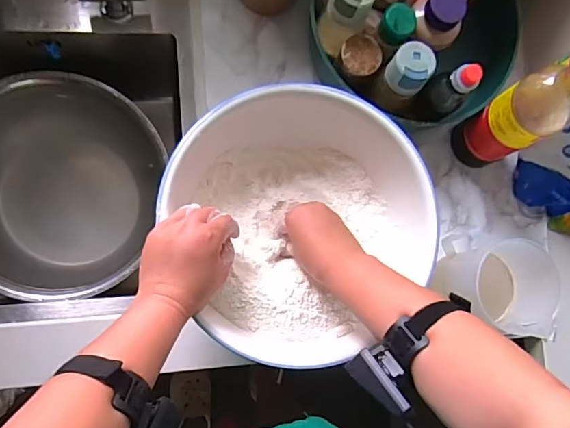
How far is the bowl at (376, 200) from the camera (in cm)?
56.5
